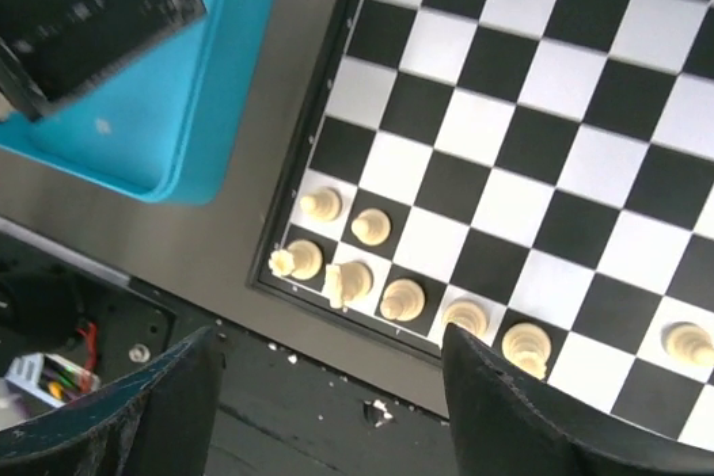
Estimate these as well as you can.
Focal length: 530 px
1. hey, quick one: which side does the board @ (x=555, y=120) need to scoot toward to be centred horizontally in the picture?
left
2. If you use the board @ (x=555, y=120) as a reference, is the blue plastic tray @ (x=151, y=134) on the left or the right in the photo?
left
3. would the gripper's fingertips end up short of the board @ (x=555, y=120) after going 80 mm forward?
yes
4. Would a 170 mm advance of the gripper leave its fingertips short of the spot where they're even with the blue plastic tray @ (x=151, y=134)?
yes
